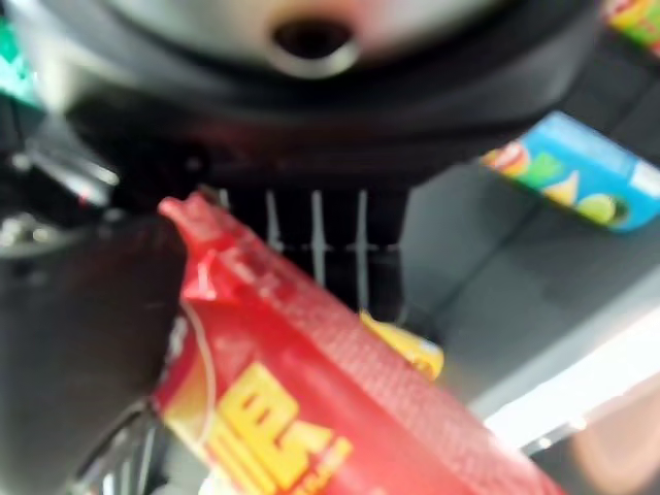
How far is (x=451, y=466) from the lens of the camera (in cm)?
7.4

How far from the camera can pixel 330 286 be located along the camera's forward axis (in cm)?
11.9

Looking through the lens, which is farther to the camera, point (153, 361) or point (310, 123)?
point (153, 361)

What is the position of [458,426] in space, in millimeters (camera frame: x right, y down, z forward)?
(33, 43, 81)

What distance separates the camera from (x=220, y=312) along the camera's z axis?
0.285ft

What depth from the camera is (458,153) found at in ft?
0.190

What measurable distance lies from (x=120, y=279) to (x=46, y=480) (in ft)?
0.146

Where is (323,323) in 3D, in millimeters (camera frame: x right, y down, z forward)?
(-2, 19, 88)

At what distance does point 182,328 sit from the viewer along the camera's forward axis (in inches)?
3.42

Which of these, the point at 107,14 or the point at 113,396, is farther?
the point at 113,396

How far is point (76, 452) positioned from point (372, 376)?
69 mm

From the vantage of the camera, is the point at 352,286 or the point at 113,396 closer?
the point at 113,396

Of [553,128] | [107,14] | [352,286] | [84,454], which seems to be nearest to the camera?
[107,14]

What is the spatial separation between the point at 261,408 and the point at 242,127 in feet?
0.216

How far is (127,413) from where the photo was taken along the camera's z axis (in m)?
0.077

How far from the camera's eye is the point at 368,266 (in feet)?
0.380

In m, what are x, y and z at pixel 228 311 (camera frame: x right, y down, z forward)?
(-0.028, 0.015, 0.087)

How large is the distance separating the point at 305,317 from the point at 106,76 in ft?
0.216

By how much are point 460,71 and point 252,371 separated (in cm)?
7.8

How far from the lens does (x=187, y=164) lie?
6.3 cm

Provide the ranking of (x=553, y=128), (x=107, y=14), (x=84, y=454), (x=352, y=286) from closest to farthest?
(x=107, y=14), (x=84, y=454), (x=352, y=286), (x=553, y=128)

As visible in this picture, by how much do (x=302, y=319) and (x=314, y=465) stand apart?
0.116ft

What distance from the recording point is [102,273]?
2.23 inches
